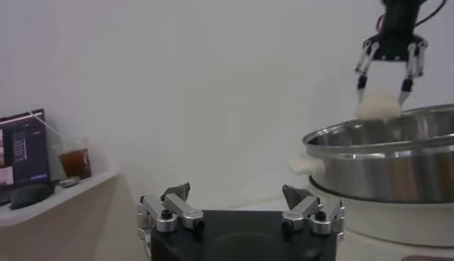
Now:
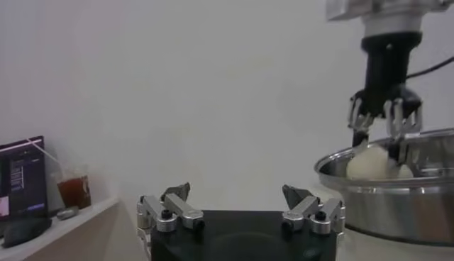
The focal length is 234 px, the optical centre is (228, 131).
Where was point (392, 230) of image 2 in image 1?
[367, 193]
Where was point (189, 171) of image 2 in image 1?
[185, 146]
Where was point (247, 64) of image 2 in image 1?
[244, 41]
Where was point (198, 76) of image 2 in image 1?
[196, 52]
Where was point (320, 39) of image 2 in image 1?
[318, 17]
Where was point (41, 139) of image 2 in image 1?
[42, 112]
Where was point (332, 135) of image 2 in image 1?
[325, 114]
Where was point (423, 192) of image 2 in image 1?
[397, 156]
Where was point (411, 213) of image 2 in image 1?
[384, 176]
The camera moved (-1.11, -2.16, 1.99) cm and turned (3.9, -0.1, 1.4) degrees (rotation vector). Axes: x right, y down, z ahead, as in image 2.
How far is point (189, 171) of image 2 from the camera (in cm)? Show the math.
Same point in image 1: (185, 146)
Lens distortion: small
Corrected for the turn = (185, 146) rotated by (-3.9, 0.1, -1.4) degrees = (186, 163)
Disparity in y = 163 - 171 = -8 px, too small to triangulate
Depth by eye: about 72.9 cm
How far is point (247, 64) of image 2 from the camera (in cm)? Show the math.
Same point in image 1: (244, 41)
Lens distortion: small
Corrected for the turn = (244, 41) rotated by (-3.9, 0.1, -1.4) degrees = (242, 58)
Disparity in y = 58 - 64 = -6 px, too small to triangulate
Depth by eye: about 69.6 cm
